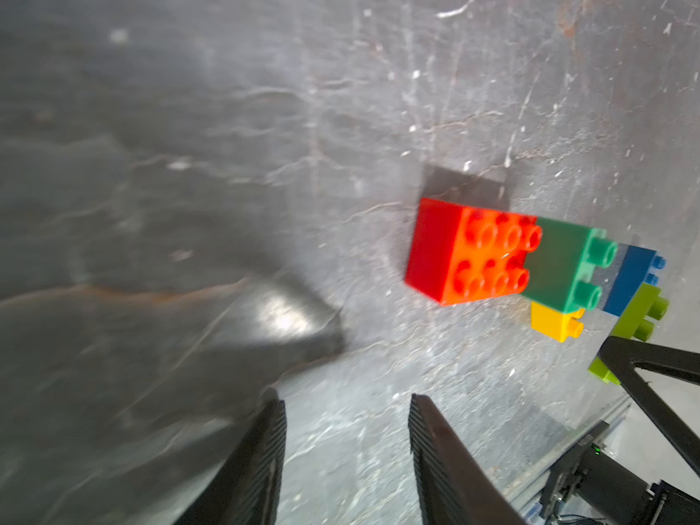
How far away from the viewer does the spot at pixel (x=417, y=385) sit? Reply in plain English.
From where the picture was taken, the spot at pixel (x=417, y=385) is about 14.0 centimetres away.
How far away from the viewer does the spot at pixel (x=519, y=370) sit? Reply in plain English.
From where the picture was taken, the spot at pixel (x=519, y=370) is about 20.9 centimetres away.
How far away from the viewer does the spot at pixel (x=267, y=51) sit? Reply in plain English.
From where the picture was taken, the spot at pixel (x=267, y=51) is about 6.5 centimetres away.
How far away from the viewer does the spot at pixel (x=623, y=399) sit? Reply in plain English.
From where the picture was taken, the spot at pixel (x=623, y=399) is about 53.1 centimetres away.
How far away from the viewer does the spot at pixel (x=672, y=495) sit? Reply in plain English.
From where the picture was taken, the spot at pixel (x=672, y=495) is about 33.8 centimetres away.
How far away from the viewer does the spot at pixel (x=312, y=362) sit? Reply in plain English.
From where the picture was taken, the spot at pixel (x=312, y=362) is about 9.9 centimetres away.
